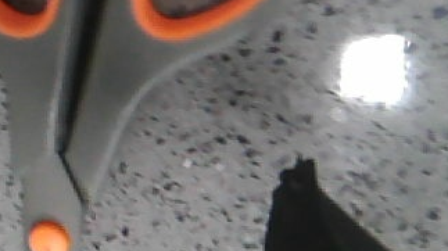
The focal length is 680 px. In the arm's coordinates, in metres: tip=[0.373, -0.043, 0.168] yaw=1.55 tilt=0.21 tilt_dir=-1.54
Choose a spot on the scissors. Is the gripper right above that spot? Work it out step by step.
Scissors: pixel (76, 61)
Spot straight below the gripper: (171, 89)
Offset right in the image ≈ -0.021 m
Offset up in the image ≈ 0.009 m
Image right, in the arm's axes = (cos(yaw), sin(yaw)) = (cos(1.55), sin(1.55)) = (0.021, 1.000)
Image up, in the arm's axes = (-sin(yaw), cos(yaw)) = (-1.000, 0.021)
Move = offset right × image right + offset up × image up = -0.021 × (0.021, 1.000) + 0.009 × (-1.000, 0.021) = (-0.009, -0.021) m
New position = tip + move = (0.373, -0.043) + (-0.009, -0.021) = (0.364, -0.064) m
Distance to move = √((-0.009)² + (-0.021)²) = 0.023 m
Lined up (within 0.02 m)? 0.023 ≥ 0.02, so no
